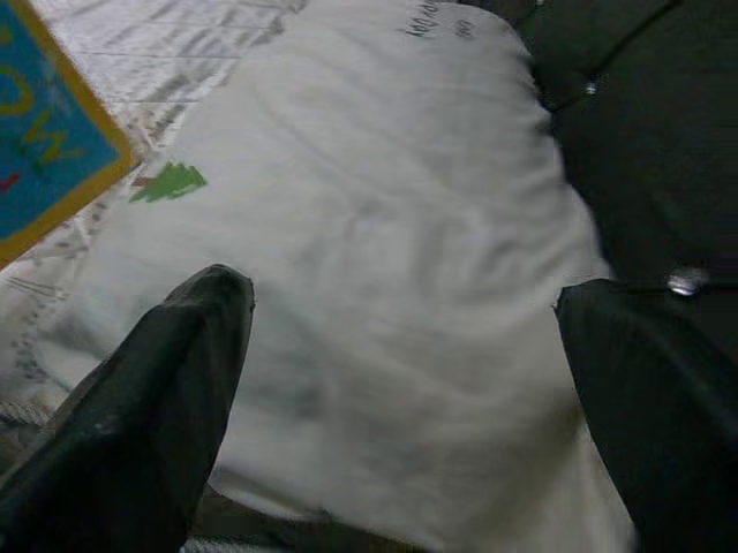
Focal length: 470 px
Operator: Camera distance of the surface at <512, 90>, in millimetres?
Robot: 411 millimetres, roughly.
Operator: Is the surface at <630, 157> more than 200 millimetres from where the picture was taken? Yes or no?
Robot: Yes.
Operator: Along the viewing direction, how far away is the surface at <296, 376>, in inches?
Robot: About 9.6 inches.
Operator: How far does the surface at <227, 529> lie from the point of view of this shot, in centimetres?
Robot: Estimated at 30.6 centimetres.
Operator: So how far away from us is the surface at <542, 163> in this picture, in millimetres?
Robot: It's 346 millimetres away.
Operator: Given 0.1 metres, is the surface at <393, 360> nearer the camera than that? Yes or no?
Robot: No.
